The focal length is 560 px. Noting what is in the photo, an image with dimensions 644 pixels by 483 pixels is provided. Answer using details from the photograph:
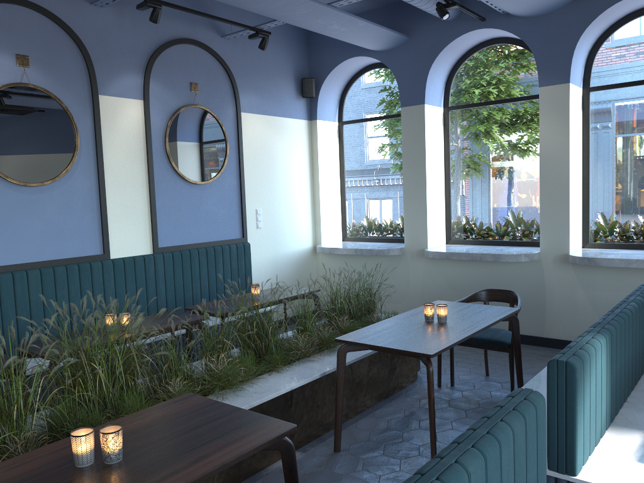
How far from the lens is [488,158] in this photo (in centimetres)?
657

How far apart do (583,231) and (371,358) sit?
121 inches

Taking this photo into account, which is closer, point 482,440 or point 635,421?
point 482,440

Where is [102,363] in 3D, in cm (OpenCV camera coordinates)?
(-121, 67, 307)

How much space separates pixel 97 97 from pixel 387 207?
3.88 meters

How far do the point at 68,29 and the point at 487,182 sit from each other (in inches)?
184

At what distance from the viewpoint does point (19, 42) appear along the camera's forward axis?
461 cm

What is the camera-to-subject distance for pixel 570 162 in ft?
18.2

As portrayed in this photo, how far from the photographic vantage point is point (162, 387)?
322 cm

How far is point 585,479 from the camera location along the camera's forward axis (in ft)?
7.69

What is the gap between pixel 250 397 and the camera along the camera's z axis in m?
3.38

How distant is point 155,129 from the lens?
565cm

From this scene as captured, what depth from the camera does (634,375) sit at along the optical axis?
3340mm

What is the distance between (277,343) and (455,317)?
1310mm

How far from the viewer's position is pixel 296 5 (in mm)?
5106

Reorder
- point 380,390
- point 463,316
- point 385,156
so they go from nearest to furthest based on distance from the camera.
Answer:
point 463,316, point 380,390, point 385,156

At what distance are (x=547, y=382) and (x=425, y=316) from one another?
1.60 m

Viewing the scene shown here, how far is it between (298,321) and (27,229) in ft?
7.98

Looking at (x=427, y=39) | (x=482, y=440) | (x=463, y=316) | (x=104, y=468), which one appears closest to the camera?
(x=482, y=440)

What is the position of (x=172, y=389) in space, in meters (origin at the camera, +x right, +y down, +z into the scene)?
(-0.88, 0.87, 3.28)

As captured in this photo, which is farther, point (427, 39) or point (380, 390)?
point (427, 39)

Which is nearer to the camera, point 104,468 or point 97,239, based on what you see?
point 104,468

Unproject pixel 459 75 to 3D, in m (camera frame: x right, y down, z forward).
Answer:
(1.65, -1.99, 6.70)
